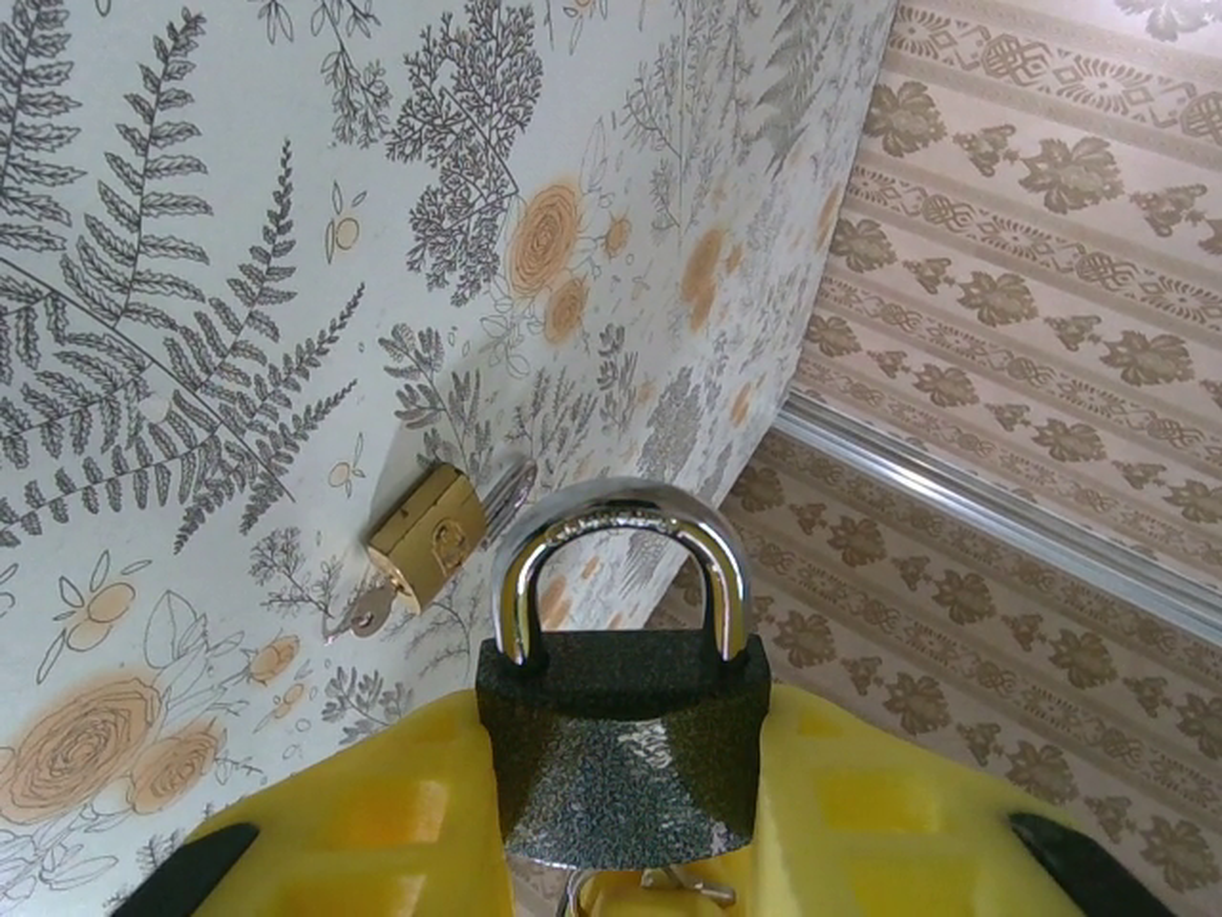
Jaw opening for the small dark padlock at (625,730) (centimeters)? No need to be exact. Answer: 3 cm.
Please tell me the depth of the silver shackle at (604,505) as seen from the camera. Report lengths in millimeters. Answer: 79 mm.
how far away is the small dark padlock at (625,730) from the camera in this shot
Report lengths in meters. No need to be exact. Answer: 0.08 m.
